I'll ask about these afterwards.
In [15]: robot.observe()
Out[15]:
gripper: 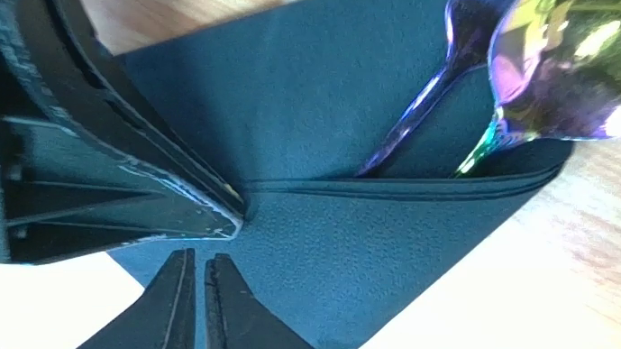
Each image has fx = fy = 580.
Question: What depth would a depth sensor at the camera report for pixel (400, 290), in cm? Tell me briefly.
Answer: 20.0 centimetres from the camera.

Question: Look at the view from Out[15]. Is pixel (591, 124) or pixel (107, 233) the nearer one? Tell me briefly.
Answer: Should be pixel (591, 124).

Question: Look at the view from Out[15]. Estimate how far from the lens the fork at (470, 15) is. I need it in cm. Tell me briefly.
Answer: Roughly 15.6 centimetres from the viewpoint.

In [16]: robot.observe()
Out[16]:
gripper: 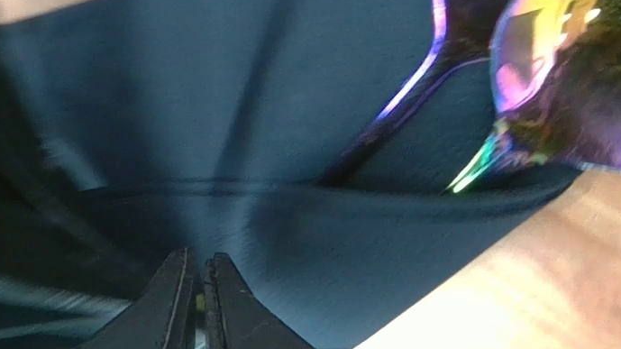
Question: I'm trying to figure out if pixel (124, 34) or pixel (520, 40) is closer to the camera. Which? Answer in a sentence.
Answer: I'd say pixel (520, 40).

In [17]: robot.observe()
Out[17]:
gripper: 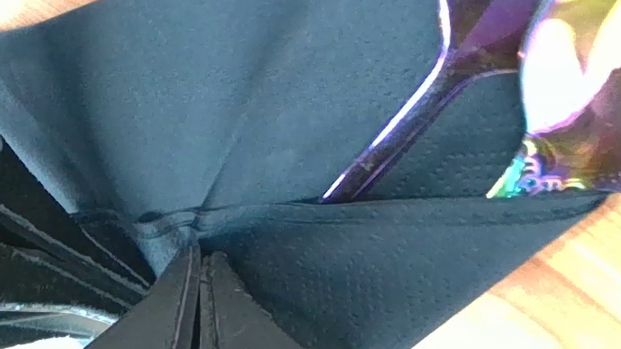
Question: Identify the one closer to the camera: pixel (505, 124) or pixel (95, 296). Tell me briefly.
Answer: Pixel (505, 124), it seems.

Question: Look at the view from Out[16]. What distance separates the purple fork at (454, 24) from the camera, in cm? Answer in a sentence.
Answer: I'd say 11.8 centimetres.

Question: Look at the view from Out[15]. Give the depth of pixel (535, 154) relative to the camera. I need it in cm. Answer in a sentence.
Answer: It's roughly 16.4 centimetres from the lens.

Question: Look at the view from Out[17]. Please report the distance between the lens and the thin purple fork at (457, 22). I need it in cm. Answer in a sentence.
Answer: It's roughly 10.0 centimetres from the lens.

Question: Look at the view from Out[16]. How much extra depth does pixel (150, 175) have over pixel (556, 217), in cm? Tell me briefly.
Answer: 3.7 centimetres farther.

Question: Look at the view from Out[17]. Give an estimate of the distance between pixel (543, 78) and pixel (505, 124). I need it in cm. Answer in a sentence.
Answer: The distance is about 1.1 centimetres.

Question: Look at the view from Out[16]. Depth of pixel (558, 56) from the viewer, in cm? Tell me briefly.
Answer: Depth: 10.6 centimetres.

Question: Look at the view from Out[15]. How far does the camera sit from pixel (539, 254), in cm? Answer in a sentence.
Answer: Its depth is about 17.6 centimetres.

